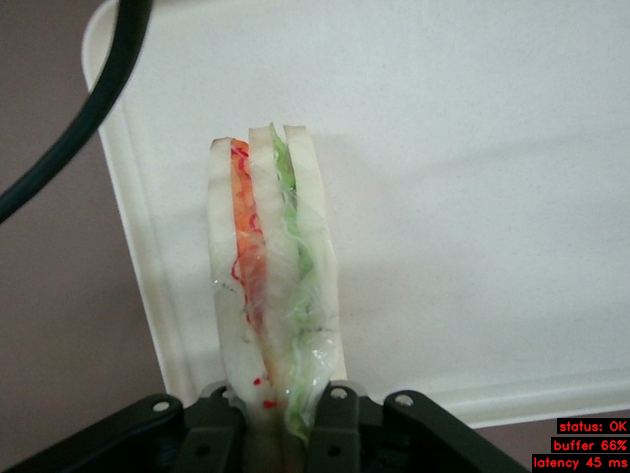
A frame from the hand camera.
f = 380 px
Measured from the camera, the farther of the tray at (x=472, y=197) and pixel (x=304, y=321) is the tray at (x=472, y=197).
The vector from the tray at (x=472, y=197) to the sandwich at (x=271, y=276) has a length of 13.7 centimetres.
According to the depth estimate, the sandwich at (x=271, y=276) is 11.9 centimetres from the camera.
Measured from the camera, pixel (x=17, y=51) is 21.8 centimetres away.
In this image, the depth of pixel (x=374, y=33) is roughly 19.8 centimetres.
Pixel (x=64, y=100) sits 22.0 centimetres from the camera.
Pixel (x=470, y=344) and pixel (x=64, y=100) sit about 27.4 centimetres from each other.
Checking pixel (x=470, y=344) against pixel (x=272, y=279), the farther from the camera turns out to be pixel (x=470, y=344).
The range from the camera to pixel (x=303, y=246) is 12.4 centimetres.
